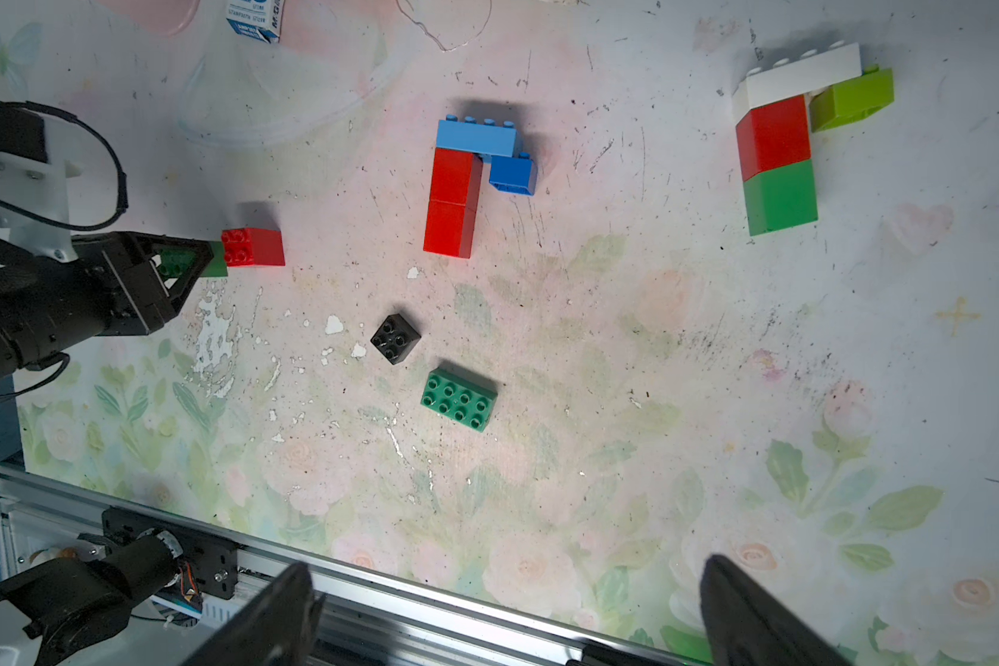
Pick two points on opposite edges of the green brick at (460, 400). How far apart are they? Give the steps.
Actual size ≈ 6.4 cm
Endpoints: (426, 384), (490, 414)
Size in pixels = √((490 - 426)² + (414 - 384)²) = 71 px
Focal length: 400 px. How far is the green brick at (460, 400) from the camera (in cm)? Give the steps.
Depth = focal length · actual size / size in pixels = 400 · 6.4 / 71 = 36.1 cm
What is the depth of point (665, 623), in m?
0.37
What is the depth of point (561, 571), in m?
0.39
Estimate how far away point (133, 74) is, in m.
0.43
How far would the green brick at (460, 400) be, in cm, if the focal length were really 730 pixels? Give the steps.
Depth = focal length · actual size / size in pixels = 730 · 6.4 / 71 = 65.8 cm
